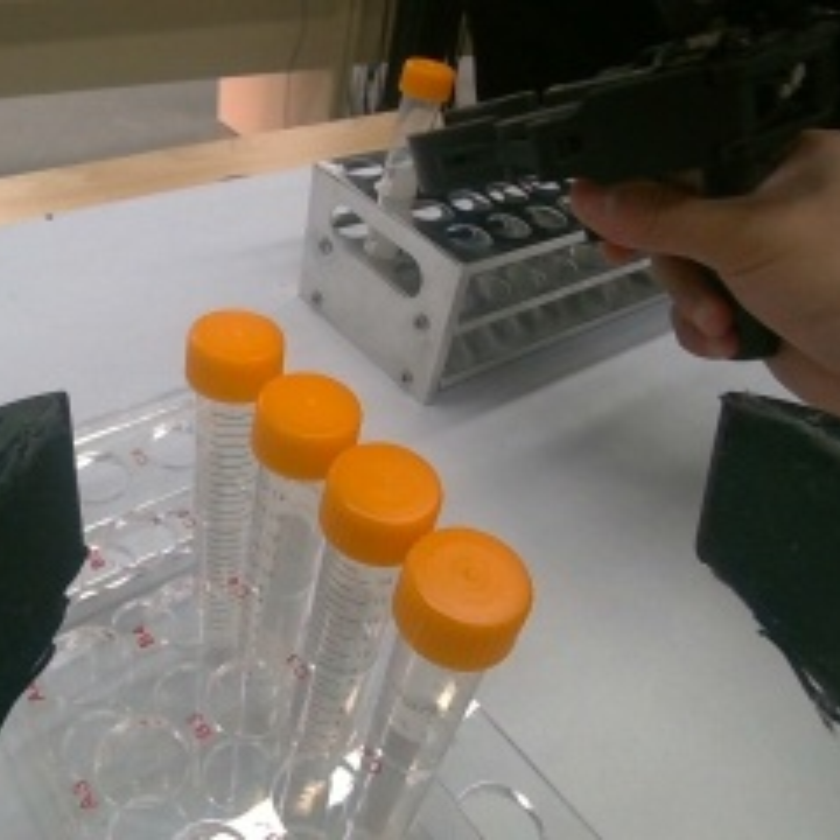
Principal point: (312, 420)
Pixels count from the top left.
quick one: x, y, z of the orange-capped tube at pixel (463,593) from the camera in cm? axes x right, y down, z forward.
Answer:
[2.3, 2.7, 11.7]
